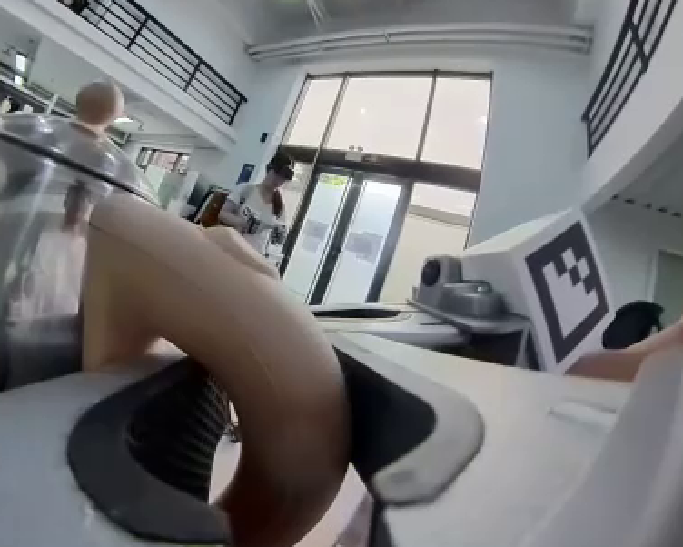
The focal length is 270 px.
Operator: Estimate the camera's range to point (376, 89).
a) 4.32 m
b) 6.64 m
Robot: a)
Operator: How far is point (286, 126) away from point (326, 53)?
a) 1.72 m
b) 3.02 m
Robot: a)
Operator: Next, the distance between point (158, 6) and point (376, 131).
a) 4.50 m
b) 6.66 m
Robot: a)
